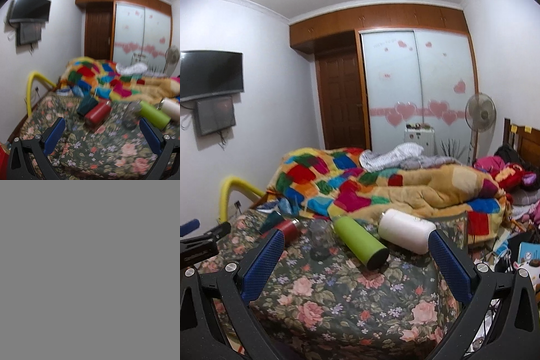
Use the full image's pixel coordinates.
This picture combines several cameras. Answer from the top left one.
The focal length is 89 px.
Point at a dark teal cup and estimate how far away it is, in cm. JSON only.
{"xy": [87, 104], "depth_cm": 35.1}
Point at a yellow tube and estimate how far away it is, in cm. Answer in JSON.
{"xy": [30, 88], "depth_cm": 89.2}
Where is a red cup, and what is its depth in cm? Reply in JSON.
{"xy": [98, 113], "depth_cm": 32.6}
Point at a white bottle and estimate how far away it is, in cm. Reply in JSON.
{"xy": [173, 108], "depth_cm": 30.6}
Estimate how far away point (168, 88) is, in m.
0.63
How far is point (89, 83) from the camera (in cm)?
70.5
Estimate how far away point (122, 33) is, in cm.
173.9
